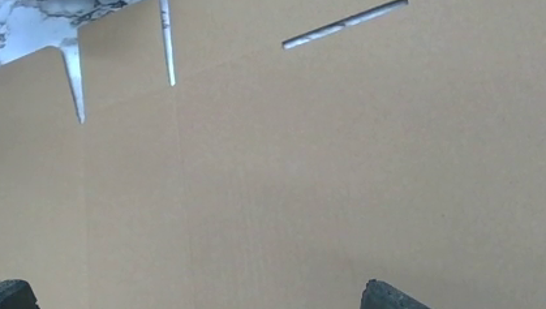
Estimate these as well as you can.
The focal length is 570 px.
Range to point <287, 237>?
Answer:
Approximately 24.9 cm.
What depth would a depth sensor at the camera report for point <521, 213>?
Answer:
I'd estimate 22.3 cm.
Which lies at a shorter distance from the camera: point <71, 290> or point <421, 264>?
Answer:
Point <421, 264> is nearer the lens.
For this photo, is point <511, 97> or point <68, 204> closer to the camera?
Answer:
Going with point <511, 97>.
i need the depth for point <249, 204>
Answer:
Its depth is about 26.1 cm.
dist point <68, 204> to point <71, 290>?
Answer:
Approximately 4.8 cm.
